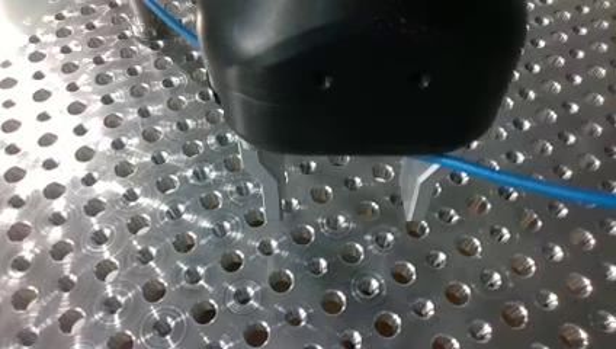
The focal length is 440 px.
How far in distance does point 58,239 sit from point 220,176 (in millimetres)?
65

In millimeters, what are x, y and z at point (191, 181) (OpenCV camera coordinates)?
(-51, -3, 184)

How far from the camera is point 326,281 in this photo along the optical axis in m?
0.162

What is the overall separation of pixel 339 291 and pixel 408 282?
2.6 cm

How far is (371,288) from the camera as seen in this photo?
16.3cm

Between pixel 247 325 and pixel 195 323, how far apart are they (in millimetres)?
18

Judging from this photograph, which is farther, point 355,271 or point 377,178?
point 377,178

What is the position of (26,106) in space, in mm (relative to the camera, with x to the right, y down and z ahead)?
(-132, -38, 204)

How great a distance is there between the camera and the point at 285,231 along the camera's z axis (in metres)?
0.172

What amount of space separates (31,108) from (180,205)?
3.64 inches

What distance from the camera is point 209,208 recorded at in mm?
181

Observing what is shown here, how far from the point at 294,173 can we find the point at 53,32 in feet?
0.510

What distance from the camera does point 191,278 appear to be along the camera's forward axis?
0.533ft

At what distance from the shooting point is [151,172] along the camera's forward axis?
0.610 feet

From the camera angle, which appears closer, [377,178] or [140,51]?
[377,178]

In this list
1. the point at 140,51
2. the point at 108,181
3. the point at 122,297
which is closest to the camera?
the point at 122,297

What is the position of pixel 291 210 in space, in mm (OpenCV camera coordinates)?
(-9, 9, 178)

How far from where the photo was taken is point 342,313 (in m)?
0.155

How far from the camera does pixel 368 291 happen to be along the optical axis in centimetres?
16.4

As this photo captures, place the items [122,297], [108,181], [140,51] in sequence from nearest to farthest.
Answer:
[122,297], [108,181], [140,51]

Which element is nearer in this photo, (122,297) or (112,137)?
(122,297)

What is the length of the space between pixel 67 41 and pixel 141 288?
0.146 m

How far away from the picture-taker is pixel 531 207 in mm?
179
